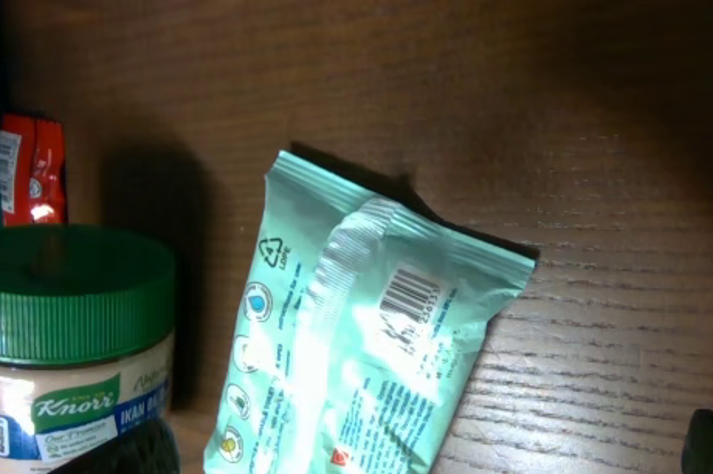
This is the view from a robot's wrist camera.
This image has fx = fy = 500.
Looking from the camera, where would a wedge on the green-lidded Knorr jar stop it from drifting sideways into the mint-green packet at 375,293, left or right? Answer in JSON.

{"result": "right"}

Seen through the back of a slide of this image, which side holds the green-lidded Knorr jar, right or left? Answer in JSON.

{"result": "right"}

